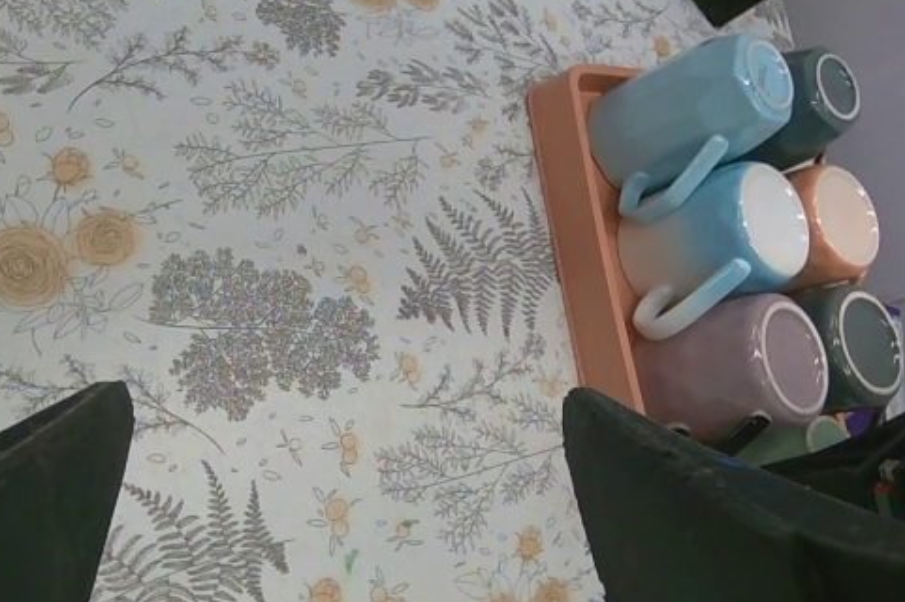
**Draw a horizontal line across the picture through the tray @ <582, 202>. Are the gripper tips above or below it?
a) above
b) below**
b)

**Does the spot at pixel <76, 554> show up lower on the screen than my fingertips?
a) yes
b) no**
a)

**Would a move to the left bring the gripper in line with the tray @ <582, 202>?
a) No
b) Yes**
a)

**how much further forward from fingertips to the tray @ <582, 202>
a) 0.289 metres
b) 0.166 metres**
a)

